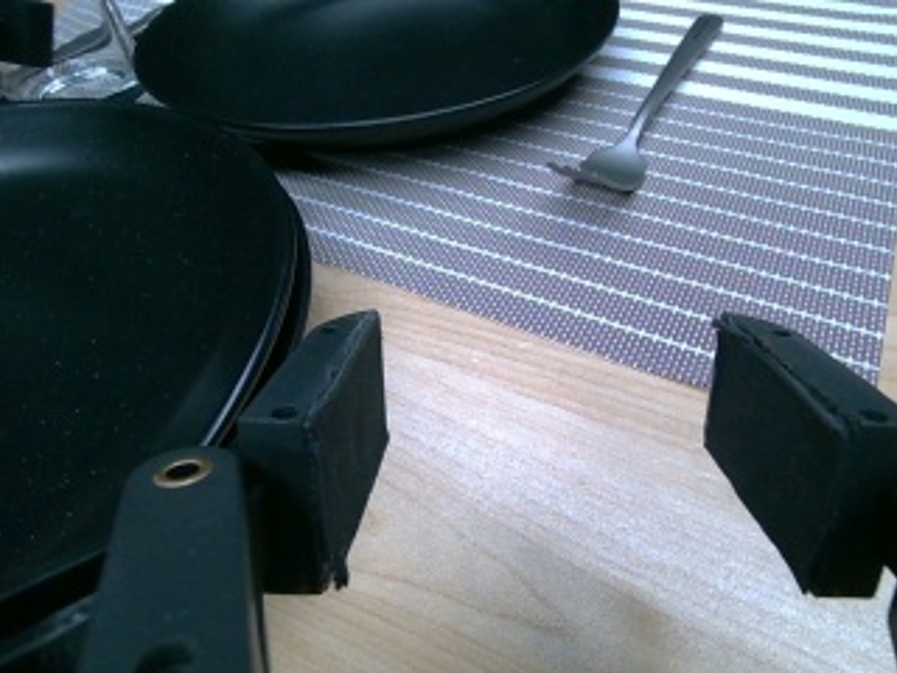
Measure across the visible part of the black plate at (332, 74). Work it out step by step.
Real span: about 17.2 cm
Edge pixels: (138, 72), (570, 72)
Span in the image = 570 - 138 = 432 px
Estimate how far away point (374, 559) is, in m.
0.136
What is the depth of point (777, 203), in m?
0.208
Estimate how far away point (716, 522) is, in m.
0.136
